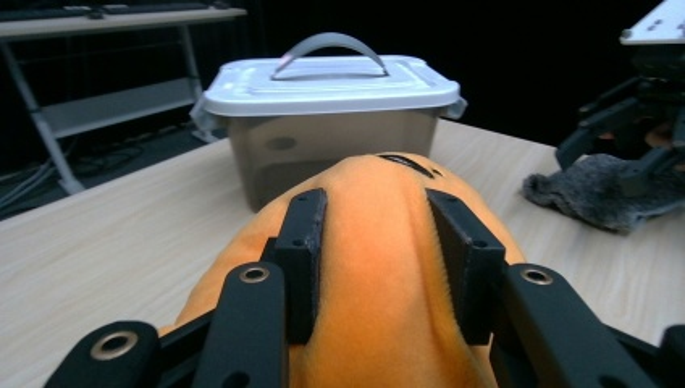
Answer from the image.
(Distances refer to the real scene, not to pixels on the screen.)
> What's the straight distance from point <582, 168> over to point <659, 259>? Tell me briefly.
Estimated: 12 centimetres.
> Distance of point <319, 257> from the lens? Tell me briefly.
About 8 centimetres from the camera.
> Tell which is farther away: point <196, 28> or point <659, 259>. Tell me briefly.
Point <196, 28>, I'd say.
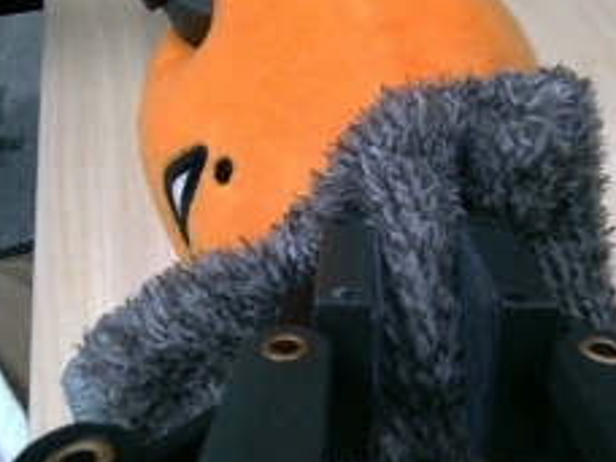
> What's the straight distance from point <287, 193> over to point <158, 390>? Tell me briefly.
Estimated: 5 centimetres.
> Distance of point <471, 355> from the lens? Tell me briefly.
About 8 centimetres from the camera.
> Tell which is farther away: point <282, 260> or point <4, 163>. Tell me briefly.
Point <4, 163>, I'd say.
